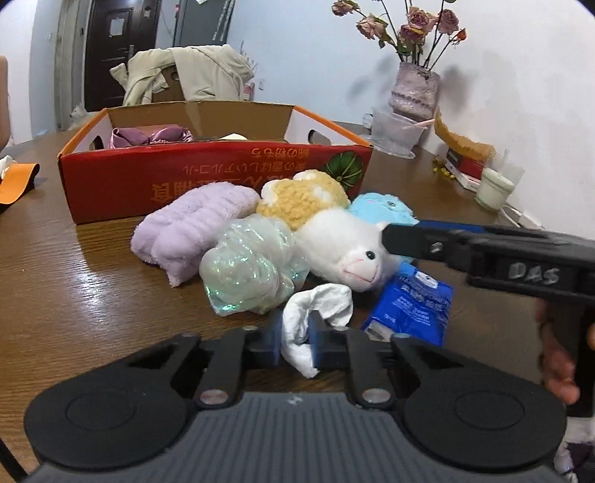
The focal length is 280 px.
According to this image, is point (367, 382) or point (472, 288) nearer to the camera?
point (367, 382)

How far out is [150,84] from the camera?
32.71 inches

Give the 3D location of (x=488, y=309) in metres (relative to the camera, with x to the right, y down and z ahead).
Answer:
(0.188, 0.060, 0.220)

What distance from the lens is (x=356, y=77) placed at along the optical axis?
3.112ft

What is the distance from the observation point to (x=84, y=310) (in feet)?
0.472

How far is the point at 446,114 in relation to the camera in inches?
26.14

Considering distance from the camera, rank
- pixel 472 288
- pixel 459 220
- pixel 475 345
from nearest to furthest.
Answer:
pixel 475 345, pixel 472 288, pixel 459 220

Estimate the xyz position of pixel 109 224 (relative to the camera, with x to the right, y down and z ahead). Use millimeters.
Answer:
(-173, -22, 216)

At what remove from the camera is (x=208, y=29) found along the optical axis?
2083mm

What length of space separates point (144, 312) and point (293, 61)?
5.205 ft

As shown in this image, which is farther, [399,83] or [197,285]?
[399,83]

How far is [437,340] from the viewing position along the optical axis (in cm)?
15.2

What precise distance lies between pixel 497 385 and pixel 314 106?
54.70 inches

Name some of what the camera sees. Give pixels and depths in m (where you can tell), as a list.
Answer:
- crumpled white cloth (317, 306)
- candle jar (494, 185): 0.423 m
- yellow plush (301, 197): 0.198 m
- lilac towel (186, 227): 0.177 m
- white plush lamb (342, 249): 0.183 m
- blue tissue pack (409, 304): 0.172 m

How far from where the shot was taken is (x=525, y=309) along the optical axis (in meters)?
0.229

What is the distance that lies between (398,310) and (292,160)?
6.89 inches

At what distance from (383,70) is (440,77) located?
0.256 metres

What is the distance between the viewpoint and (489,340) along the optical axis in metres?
0.190
